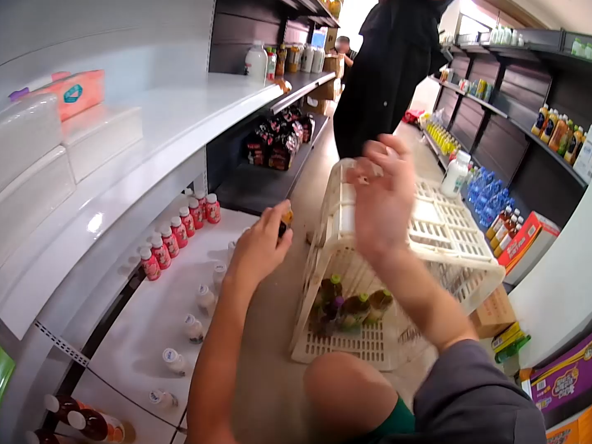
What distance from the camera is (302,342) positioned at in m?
0.819

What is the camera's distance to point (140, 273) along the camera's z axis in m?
0.898

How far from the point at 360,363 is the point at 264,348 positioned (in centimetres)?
48.3

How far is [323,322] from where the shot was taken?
2.769 ft

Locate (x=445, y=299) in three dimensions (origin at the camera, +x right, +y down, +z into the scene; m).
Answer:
(0.199, 0.106, 0.288)

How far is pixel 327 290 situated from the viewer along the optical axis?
844 millimetres

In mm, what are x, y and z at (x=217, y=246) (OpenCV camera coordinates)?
(-283, 90, 886)

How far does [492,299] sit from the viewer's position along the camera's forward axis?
35.22 inches

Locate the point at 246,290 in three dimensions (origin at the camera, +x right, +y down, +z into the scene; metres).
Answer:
(-0.075, 0.106, 0.376)

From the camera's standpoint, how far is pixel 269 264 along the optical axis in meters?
0.404

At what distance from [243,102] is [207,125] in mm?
161

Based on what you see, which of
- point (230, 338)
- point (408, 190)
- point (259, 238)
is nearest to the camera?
point (408, 190)

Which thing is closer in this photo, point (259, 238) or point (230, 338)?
point (230, 338)

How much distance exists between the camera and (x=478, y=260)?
403 mm

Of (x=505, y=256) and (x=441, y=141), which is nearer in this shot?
(x=505, y=256)

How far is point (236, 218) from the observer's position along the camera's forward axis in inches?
40.96

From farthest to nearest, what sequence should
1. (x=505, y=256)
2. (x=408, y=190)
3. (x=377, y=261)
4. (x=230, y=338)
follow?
(x=505, y=256) > (x=230, y=338) > (x=377, y=261) > (x=408, y=190)

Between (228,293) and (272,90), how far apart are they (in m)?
0.541

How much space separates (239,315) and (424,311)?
10.44 inches

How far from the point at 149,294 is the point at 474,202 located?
1940 millimetres

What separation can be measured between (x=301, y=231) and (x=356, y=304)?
20.49 inches

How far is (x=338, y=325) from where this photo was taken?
2.613 feet
